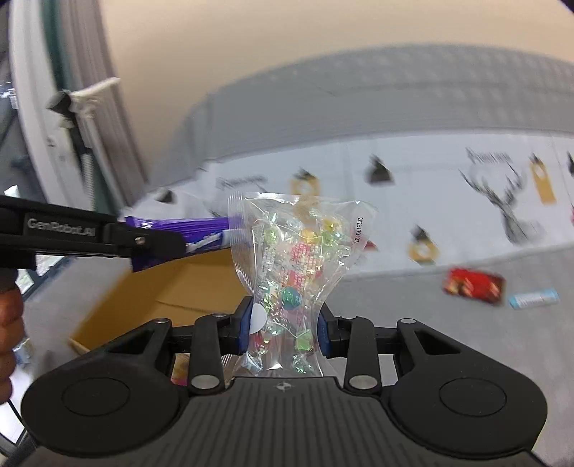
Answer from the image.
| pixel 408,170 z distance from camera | 20.9 inches |
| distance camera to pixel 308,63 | 24.2 inches |
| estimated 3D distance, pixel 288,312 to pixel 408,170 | 20.4 inches |
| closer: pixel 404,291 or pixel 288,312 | Pixel 288,312 |
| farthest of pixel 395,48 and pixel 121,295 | Pixel 395,48 |
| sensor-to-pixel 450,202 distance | 19.3 inches |
